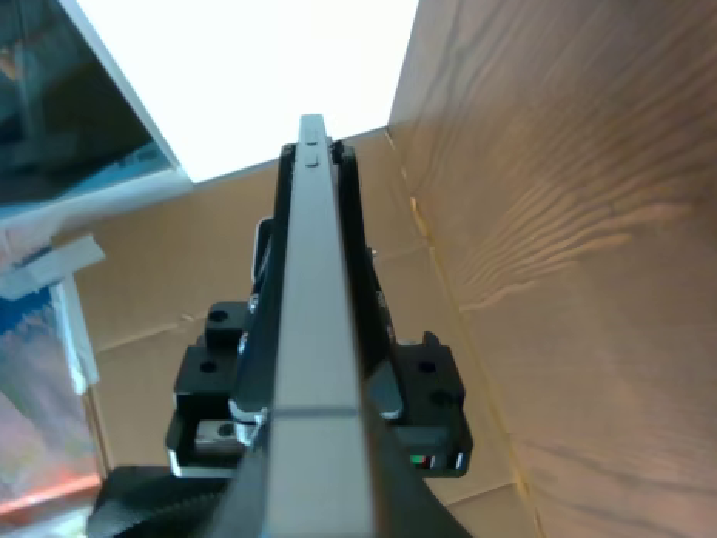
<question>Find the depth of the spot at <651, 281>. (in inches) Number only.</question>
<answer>14.4</answer>
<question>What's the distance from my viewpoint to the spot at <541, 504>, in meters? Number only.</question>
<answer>0.708</answer>
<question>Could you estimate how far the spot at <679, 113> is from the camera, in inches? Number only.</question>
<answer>11.8</answer>
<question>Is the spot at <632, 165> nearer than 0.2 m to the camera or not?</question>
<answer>No.</answer>
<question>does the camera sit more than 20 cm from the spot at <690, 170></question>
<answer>Yes.</answer>
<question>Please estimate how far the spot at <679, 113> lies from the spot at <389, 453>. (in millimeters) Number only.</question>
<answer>308</answer>
